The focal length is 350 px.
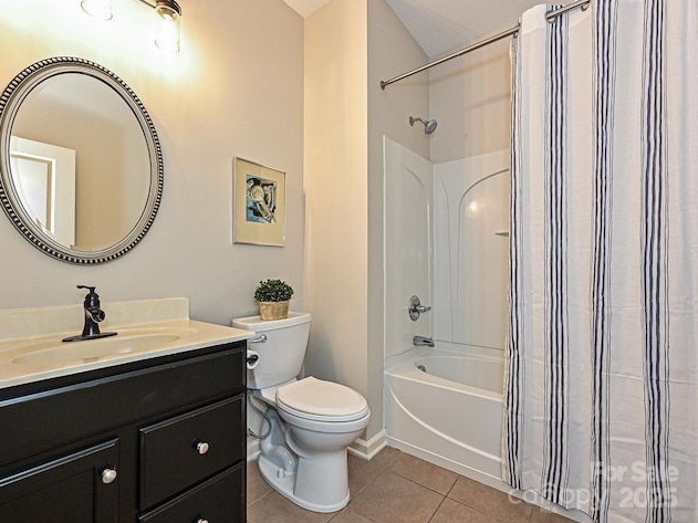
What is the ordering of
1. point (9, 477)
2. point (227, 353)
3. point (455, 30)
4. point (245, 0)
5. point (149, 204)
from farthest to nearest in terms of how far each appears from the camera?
point (455, 30) > point (245, 0) > point (149, 204) > point (227, 353) > point (9, 477)

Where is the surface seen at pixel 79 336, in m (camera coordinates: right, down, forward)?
(-0.91, 0.25, 1.18)

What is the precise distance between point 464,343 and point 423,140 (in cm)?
151

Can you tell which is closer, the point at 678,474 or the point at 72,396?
the point at 72,396

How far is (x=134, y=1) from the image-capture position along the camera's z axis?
1.43 metres

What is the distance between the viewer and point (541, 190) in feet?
5.08

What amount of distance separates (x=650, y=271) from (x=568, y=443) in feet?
2.55

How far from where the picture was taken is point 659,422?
1270 millimetres

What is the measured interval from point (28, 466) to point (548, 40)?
2.28 metres

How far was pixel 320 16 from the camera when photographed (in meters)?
2.17

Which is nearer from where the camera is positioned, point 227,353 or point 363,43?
point 227,353

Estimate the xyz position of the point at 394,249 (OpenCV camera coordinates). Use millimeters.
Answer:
(284, -76, 2181)

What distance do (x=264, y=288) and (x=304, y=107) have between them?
1214 millimetres

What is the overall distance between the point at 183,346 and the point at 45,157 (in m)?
0.84

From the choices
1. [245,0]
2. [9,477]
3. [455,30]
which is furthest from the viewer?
[455,30]

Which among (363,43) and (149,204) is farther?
(363,43)

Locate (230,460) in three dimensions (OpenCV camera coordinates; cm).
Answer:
(-40, 67, 118)

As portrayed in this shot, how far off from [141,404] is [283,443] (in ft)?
3.37

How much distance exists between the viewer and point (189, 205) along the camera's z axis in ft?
5.33

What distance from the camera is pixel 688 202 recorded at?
48.4 inches

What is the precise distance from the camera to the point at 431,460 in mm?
1862

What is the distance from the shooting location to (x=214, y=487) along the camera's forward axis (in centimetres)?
114

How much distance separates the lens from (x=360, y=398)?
1.59 metres
